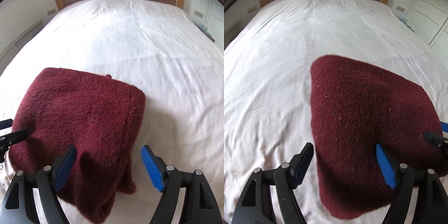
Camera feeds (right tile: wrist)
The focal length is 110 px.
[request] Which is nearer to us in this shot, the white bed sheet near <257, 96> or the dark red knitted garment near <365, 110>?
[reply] The dark red knitted garment is nearer the lens.
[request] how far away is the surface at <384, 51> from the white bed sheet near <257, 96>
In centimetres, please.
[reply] About 44 centimetres.
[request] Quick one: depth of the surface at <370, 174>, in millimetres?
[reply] 102 millimetres, roughly.
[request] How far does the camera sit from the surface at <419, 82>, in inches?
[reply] That's 11 inches.
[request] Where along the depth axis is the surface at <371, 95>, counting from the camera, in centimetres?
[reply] About 14 centimetres.
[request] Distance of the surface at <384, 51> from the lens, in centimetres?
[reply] 33 centimetres or so.
